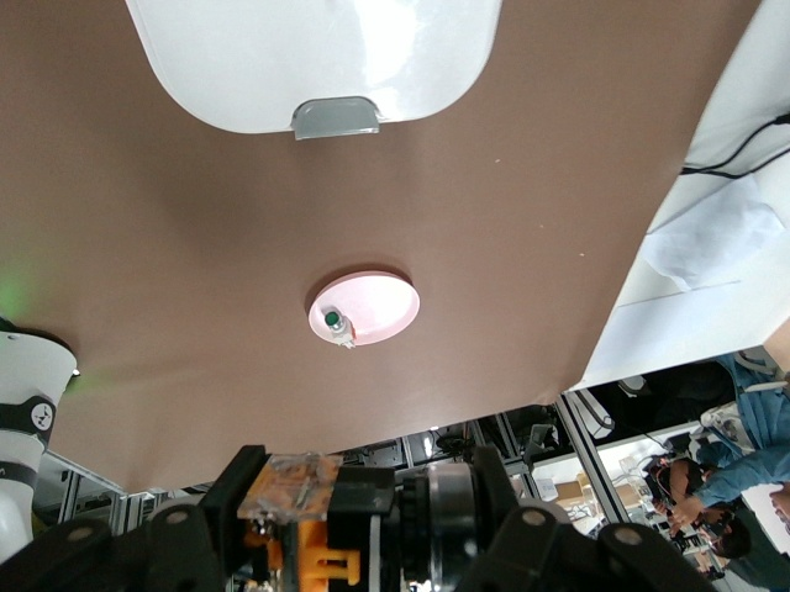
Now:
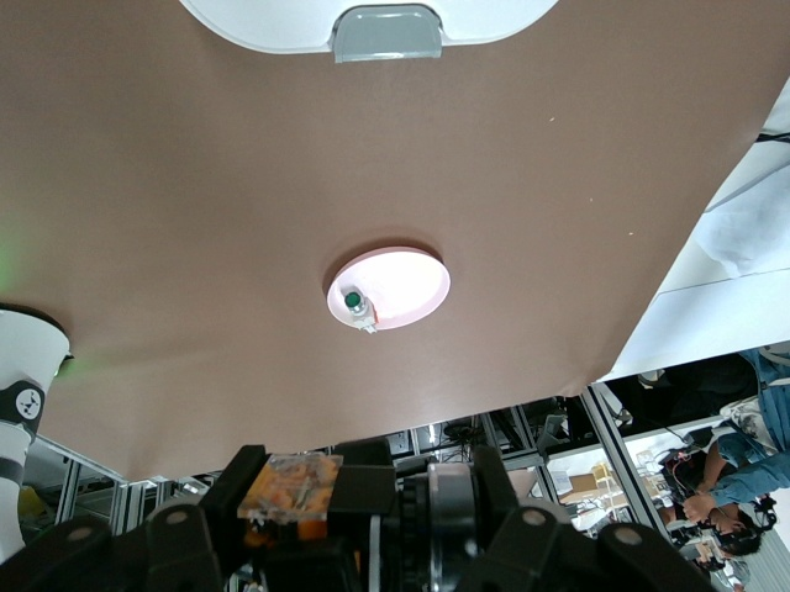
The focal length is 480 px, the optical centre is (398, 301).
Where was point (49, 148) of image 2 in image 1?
[65, 196]
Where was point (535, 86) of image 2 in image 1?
[479, 135]
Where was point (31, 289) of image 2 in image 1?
[44, 314]
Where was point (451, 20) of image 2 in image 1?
[385, 106]
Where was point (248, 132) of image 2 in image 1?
[234, 179]
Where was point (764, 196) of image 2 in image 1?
[699, 219]
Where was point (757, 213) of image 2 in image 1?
[695, 234]
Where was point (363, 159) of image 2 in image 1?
[334, 198]
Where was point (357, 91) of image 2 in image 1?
[325, 144]
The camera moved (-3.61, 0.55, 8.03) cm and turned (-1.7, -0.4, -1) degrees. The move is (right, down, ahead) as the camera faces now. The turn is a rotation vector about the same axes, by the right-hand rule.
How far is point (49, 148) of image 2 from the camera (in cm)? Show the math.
In image 1: (65, 196)
Lens distortion: small
Corrected for the turn = (65, 196) rotated by (1.7, 0.4, 1) degrees = (70, 176)
Disparity in y = 176 - 148 = 28 px
Pixels from centre = 176 - 301 = -125 px
Depth = (focal length * move down - pixels from centre * move ahead) / disparity = (480 * 0.55 - (-125) * 8.03) / 28 = (264 - (-1003.75)) / 28 = 1267.75 / 28 = 45.3 cm
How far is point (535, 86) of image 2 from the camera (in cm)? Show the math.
In image 1: (479, 135)
Lens distortion: small
Corrected for the turn = (479, 135) rotated by (1.7, 0.4, 1) degrees = (486, 120)
Disparity in x = 486 - 535 = -49 px
Pixels from centre = 486 - 398 = 88 px
Depth = (focal length * move right - pixels from centre * move ahead) / disparity = (480 * (-3.61) - 88 * 8.03) / (-49) = (-1732.8 - 706.64) / (-49) = -2439.44 / (-49) = 49.8 cm
